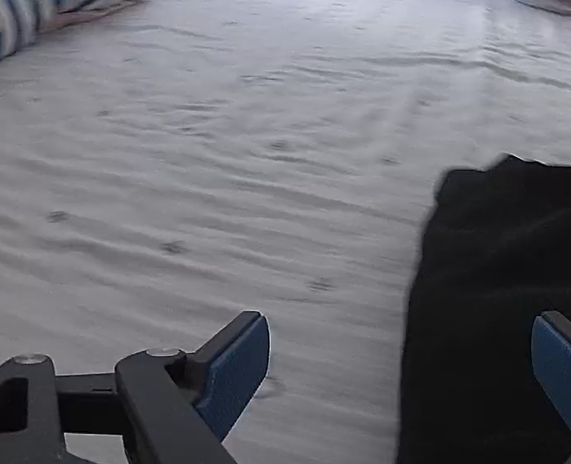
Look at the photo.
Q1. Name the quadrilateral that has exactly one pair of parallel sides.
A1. A trapezoid (trapezium)

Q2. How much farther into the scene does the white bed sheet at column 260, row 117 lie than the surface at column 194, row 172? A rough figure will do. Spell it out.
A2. nine centimetres

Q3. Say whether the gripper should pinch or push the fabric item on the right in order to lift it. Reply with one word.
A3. Pinch

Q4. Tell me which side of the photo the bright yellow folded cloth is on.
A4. The cloth is black, on the right.

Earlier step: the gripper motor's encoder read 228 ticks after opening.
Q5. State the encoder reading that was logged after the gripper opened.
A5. The encoder read 228 ticks.

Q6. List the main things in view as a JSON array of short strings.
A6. ["pale sheet", "black cloth", "striped fabric", "gripper fingers"]

